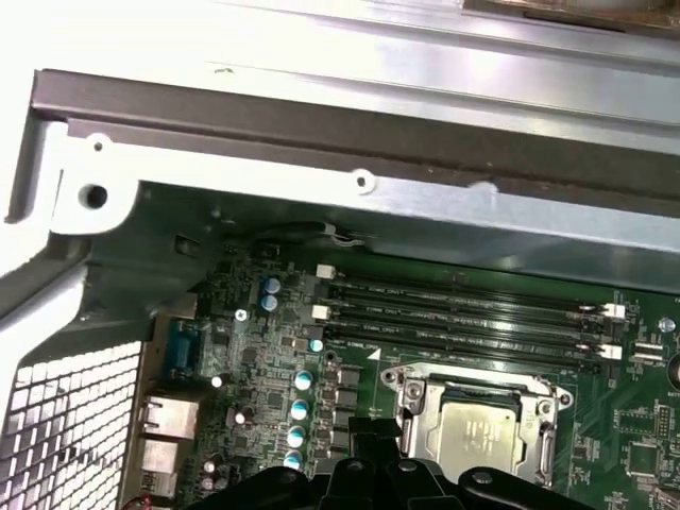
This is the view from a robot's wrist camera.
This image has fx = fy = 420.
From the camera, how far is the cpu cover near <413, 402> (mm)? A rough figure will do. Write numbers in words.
Two hundred seventeen millimetres.
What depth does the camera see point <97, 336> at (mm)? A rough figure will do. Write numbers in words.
One hundred forty-eight millimetres.
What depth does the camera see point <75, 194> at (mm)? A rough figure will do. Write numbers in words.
Seventy-nine millimetres.
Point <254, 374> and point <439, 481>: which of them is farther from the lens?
Point <254, 374>.
